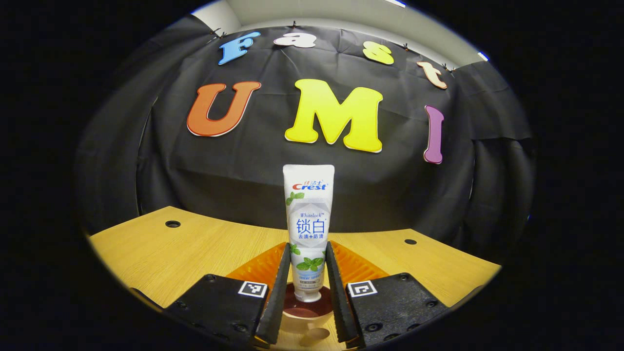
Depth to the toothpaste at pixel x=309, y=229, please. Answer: The toothpaste at pixel x=309, y=229 sits about 11.5 centimeters away.
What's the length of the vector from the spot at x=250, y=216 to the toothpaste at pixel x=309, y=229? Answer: Roughly 42.7 centimeters in a straight line.
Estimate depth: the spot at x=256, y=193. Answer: About 47.7 centimeters.
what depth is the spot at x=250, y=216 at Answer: Somewhere near 48.1 centimeters.
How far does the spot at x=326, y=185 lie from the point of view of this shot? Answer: Estimated at 11.3 centimeters.
